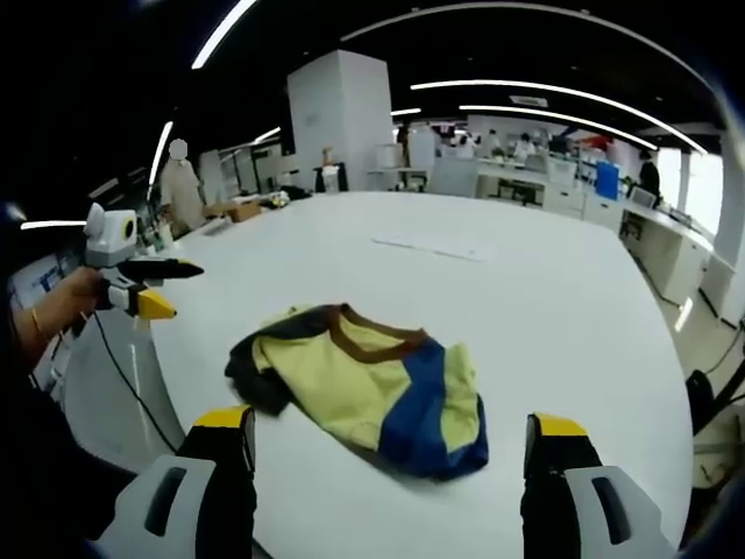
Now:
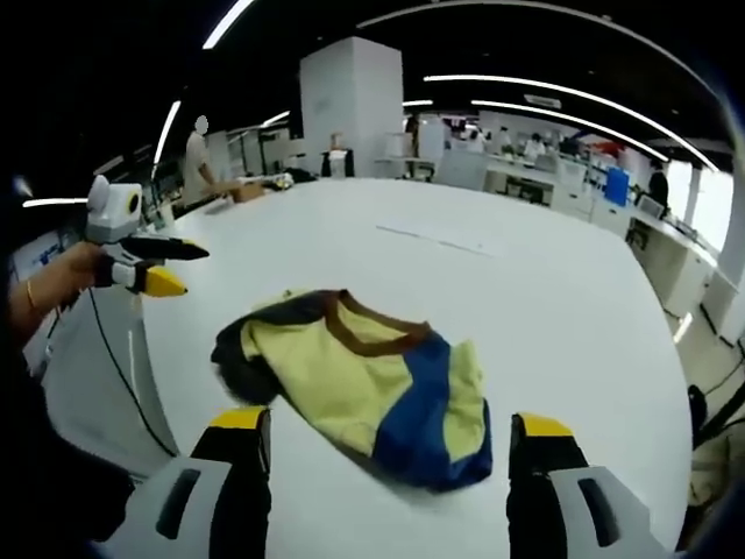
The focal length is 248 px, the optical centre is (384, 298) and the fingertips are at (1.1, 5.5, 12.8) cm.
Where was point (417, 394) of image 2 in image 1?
[416, 393]
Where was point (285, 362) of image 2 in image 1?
[295, 373]
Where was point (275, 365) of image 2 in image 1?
[285, 375]
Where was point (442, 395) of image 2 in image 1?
[439, 393]
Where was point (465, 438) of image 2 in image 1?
[461, 430]
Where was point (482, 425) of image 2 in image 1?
[476, 418]
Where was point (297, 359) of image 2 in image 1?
[305, 369]
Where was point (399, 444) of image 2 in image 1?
[401, 438]
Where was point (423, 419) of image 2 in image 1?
[421, 416]
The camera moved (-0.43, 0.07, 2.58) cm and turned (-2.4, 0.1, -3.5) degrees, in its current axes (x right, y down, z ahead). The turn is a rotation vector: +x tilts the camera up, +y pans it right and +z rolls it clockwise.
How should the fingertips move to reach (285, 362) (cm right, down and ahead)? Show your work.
In image 1: (295, 373)
Lens distortion: small
Without the rotation = (295, 373) rotated by (2.4, -0.1, 3.5) degrees = (291, 356)
Disparity in x = 291 − 285 = 6 px, too small to triangulate
Depth ≈ 23.9 cm
Right of the camera ≈ -10.3 cm
Down from the camera ≈ 6.7 cm
From the fingertips = (right, down, depth) − fingertips = (-10.3, 6.7, 23.9) − (1.1, 5.5, 12.8) = (-11.4, 1.2, 11.1) cm
Between the fingers? no
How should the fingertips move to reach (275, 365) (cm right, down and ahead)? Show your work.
In image 1: (285, 375)
Lens distortion: small
Without the rotation = (285, 375) rotated by (2.4, -0.1, 3.5) degrees = (281, 358)
Disparity in y = 358 − 365 = -7 px, too small to triangulate
Depth ≈ 23.7 cm
Right of the camera ≈ -11.5 cm
Down from the camera ≈ 7.0 cm
From the fingertips = (right, down, depth) − fingertips = (-11.5, 7.0, 23.7) − (1.1, 5.5, 12.8) = (-12.6, 1.5, 10.9) cm
Between the fingers? no
